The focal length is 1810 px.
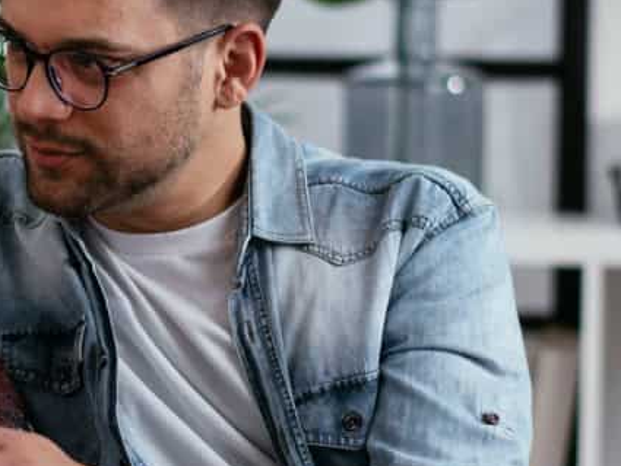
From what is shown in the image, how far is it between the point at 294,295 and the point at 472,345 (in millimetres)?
179

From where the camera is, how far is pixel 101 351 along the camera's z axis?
178cm

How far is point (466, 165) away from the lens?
3.42m

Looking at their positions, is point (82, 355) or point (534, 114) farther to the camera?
point (534, 114)

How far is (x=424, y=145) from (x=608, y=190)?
52 centimetres

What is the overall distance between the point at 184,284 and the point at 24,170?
220 mm

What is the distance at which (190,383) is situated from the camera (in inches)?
71.1

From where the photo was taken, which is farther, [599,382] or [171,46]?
[599,382]

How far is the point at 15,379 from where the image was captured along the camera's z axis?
182 cm

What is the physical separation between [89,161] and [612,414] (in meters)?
2.13

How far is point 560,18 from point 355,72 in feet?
1.75

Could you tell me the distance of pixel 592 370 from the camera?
10.8 ft

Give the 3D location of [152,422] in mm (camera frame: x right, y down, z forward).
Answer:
(-153, 186, 1764)

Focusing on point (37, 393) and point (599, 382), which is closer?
point (37, 393)

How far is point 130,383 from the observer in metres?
1.78

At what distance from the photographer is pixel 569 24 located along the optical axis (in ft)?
12.2

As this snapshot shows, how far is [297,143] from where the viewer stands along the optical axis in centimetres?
194

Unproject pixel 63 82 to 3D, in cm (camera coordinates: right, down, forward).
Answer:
(-24, -15, 179)

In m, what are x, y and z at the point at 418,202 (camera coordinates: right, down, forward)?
(0.11, -0.03, 1.84)

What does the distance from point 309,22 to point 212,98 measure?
6.22 feet

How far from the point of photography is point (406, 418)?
1720 millimetres
